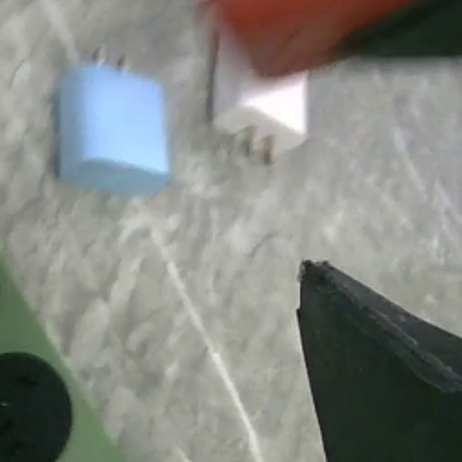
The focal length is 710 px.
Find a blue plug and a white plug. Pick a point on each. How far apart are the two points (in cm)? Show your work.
Blue plug: at (117, 130), depth: about 27.4 cm
White plug: at (261, 104), depth: about 33.5 cm
Offset in the image plane: about 6.8 cm
Depth offset = 33.5 - 27.4 = 6.1 cm
Straight-line distance = sqrt(offset in the image plane^2 + depth offset^2) = sqrt(6.8^2 + 6.1^2) = 9.1 cm
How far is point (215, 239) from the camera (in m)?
0.324
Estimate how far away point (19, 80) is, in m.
0.288
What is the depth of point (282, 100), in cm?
34.5
